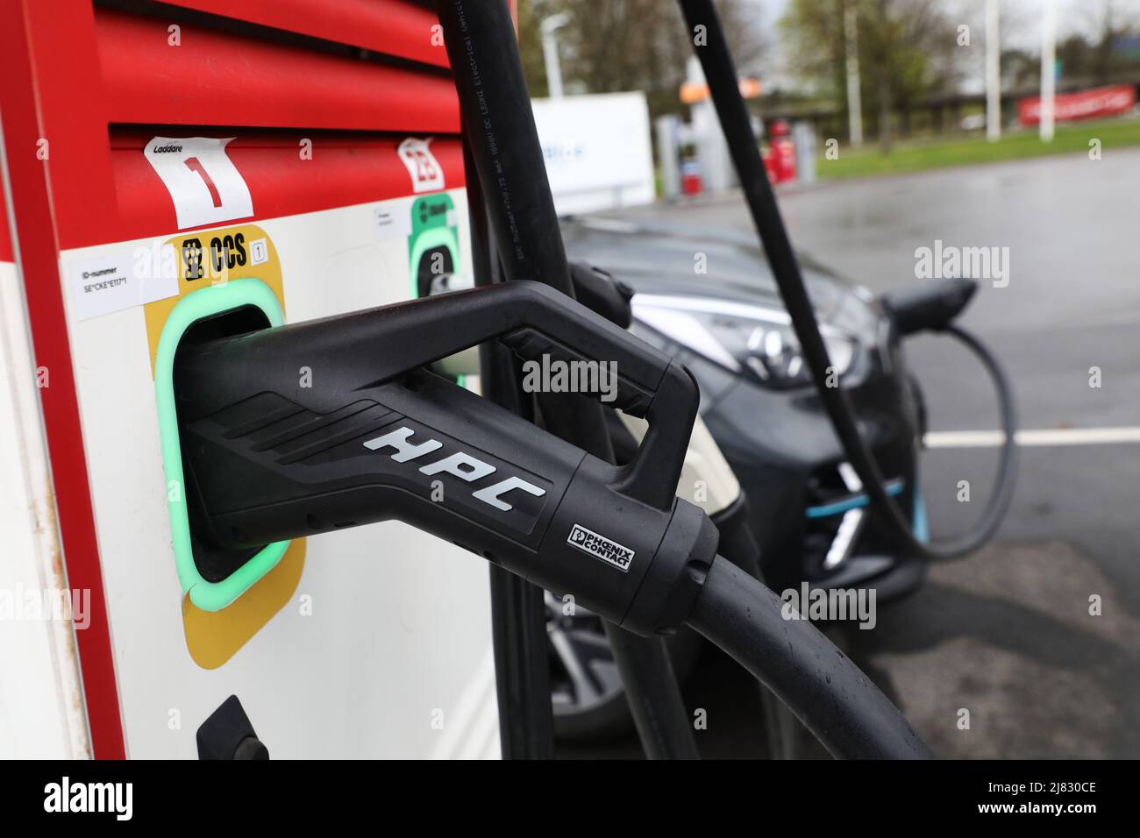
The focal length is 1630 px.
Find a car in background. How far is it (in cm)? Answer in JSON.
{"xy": [757, 425], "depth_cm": 364.4}
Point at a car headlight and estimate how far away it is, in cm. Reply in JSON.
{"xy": [740, 336], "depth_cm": 377.7}
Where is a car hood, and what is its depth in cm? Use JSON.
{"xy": [695, 262], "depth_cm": 423.5}
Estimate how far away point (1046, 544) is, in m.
4.623
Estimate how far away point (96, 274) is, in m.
1.650
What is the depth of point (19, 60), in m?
1.593
